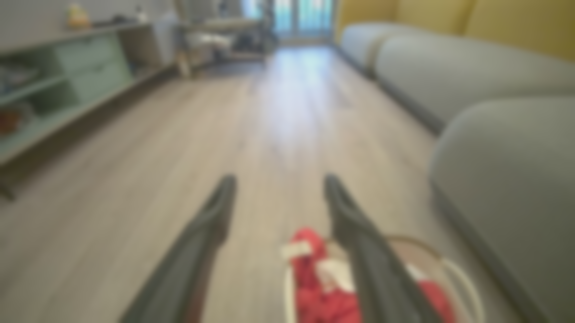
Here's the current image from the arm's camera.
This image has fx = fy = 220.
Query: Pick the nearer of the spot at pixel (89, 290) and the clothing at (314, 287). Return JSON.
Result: {"answer": "clothing at (314, 287)"}
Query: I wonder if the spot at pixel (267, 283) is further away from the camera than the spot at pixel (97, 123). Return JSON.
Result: {"answer": false}
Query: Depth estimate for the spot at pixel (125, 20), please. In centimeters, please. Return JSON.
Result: {"answer_cm": 161.8}
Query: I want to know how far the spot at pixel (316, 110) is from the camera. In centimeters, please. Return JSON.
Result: {"answer_cm": 138.7}
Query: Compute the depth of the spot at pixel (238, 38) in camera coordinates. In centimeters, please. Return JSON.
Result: {"answer_cm": 315.7}
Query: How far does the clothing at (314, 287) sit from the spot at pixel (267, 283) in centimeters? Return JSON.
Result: {"answer_cm": 16.4}
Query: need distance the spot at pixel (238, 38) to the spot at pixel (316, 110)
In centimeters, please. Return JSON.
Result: {"answer_cm": 242.5}
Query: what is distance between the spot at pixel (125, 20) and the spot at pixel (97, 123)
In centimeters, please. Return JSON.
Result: {"answer_cm": 85.6}
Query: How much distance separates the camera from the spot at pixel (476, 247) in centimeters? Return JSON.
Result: {"answer_cm": 50.1}
